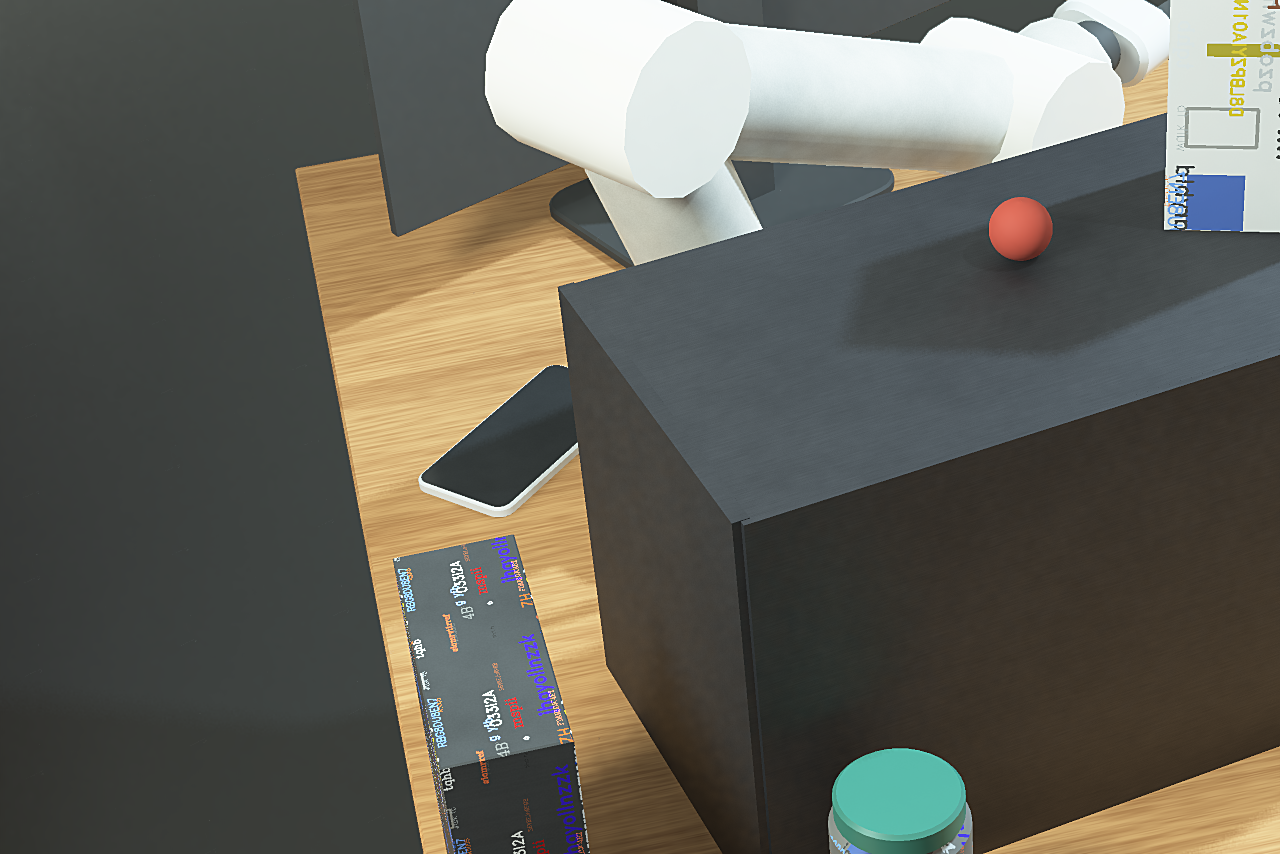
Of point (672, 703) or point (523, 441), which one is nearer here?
point (672, 703)

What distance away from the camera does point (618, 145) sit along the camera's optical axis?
1397mm

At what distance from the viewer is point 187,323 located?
338.3cm

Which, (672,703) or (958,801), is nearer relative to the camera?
(958,801)

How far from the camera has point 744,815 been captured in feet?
4.388

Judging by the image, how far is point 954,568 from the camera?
1.270 m

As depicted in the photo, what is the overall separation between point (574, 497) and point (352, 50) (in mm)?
2413

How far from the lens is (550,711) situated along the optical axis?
1.188 meters

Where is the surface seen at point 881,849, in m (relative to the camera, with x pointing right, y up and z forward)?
(0.113, -0.198, 1.235)

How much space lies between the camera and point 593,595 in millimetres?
1593

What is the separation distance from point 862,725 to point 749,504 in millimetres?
152

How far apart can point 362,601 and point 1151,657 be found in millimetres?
1629

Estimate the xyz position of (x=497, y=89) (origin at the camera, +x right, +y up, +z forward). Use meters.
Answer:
(-0.079, 0.186, 1.452)

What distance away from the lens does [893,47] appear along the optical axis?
158.2 cm

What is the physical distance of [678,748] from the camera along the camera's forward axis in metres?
1.430

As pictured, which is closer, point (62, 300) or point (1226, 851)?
point (1226, 851)

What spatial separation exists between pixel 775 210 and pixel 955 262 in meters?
0.560
